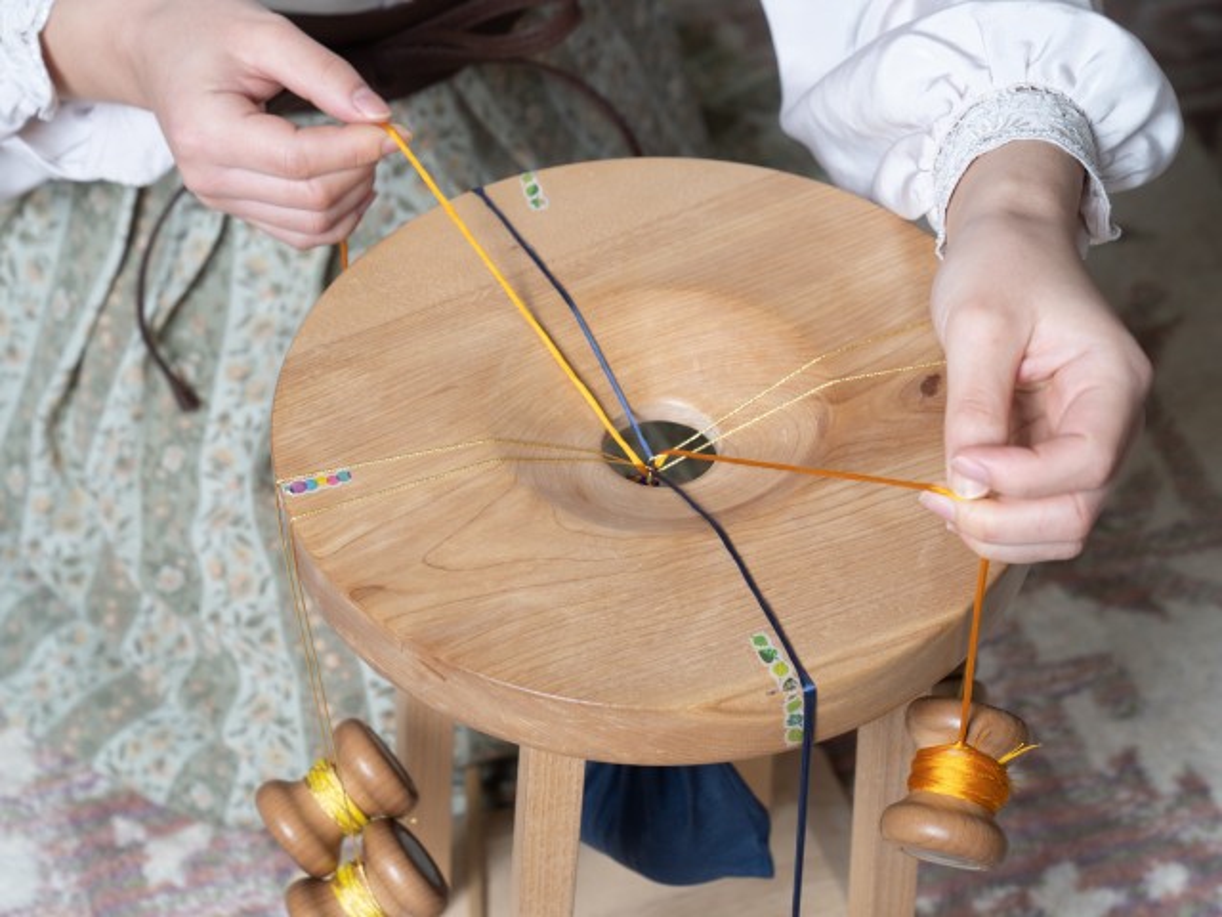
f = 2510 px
1. How wide is the lace cuff at x=1022, y=125, for grasping purposes? (Unit: metres) Leave out the unit.
0.070
2. Work out how far the lace cuff at x=1022, y=125 is from the dark blue cloth at x=676, y=822. (Unit: metres) Leave out the unit.
0.330
3. Report the depth value at the dark blue cloth. (Unit: metres) Leave out the unit.
1.052
